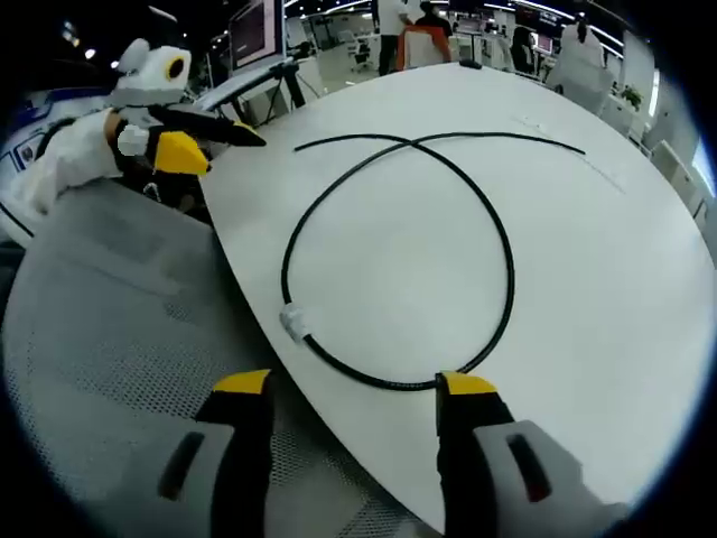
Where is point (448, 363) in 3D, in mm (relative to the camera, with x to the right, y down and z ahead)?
(67, 69, 158)

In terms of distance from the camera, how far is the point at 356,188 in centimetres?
27.5

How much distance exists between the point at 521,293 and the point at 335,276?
0.560 ft

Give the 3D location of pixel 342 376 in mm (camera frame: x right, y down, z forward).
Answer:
(-12, 81, 169)

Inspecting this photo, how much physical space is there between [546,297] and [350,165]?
11.23 inches

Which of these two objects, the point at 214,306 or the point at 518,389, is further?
the point at 214,306

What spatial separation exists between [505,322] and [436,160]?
0.223 meters

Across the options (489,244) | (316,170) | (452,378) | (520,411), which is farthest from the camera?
(316,170)

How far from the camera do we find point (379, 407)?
151mm

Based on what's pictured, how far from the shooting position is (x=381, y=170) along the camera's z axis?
0.936ft

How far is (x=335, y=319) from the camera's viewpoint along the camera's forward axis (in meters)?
0.194

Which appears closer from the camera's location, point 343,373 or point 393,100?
point 343,373

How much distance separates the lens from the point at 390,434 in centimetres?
13.9

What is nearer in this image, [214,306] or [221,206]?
[214,306]

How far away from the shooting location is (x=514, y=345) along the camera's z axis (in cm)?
15.1

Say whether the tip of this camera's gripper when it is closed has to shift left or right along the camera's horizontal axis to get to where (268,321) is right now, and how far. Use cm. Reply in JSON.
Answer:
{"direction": "left", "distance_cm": 8.7}

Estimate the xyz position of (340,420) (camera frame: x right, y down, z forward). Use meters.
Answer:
(-0.013, 0.112, 0.150)

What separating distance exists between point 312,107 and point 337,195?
0.398 m

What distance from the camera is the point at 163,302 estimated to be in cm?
17.3

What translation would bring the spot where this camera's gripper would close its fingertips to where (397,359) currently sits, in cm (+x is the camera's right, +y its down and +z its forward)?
(2.5, 0.5, 4.2)

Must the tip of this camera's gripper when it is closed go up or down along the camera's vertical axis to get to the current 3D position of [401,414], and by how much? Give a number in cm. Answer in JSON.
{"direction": "down", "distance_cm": 4.1}

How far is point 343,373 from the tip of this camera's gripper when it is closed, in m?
0.050

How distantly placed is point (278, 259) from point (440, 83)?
642 mm

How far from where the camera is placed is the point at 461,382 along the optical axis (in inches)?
3.40

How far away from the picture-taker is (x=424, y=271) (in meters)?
0.201

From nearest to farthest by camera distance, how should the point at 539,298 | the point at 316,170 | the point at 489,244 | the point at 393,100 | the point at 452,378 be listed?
the point at 452,378 → the point at 539,298 → the point at 489,244 → the point at 316,170 → the point at 393,100

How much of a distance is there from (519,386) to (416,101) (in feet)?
1.743
